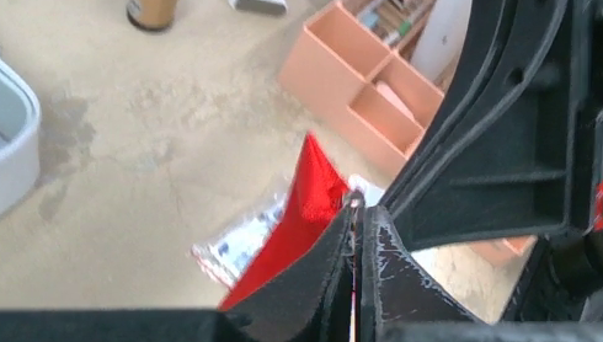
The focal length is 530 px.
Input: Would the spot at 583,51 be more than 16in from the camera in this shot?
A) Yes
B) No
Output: B)
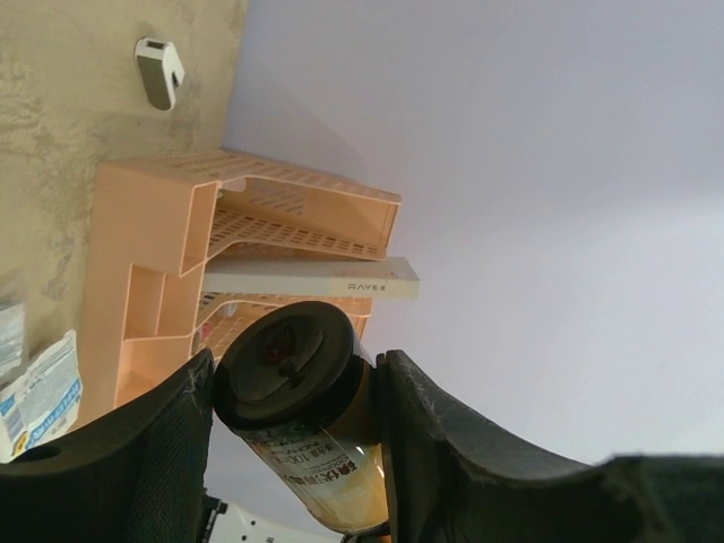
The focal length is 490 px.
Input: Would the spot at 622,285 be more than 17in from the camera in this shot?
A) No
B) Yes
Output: B)
